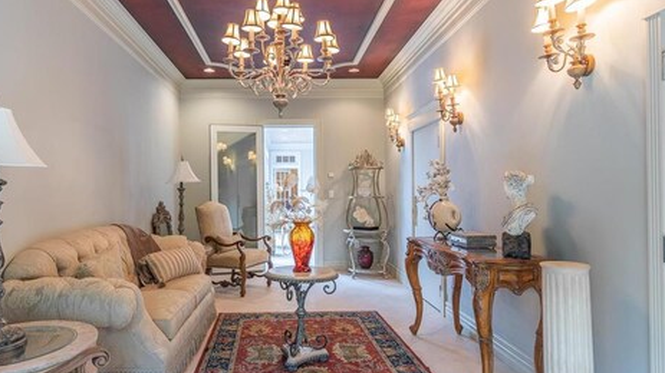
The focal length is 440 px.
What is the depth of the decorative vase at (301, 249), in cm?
322.9
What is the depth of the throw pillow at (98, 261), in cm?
300.5
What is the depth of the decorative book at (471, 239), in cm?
296.6
